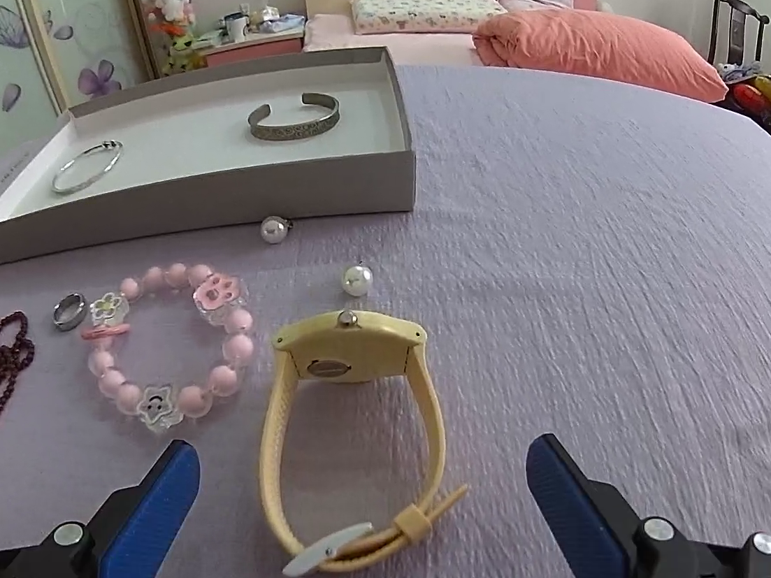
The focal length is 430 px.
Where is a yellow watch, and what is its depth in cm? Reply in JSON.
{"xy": [351, 346], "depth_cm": 12.5}
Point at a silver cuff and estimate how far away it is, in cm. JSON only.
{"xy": [114, 147], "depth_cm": 30.0}
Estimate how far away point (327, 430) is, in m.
0.14
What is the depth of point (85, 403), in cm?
15.3
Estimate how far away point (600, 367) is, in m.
0.15
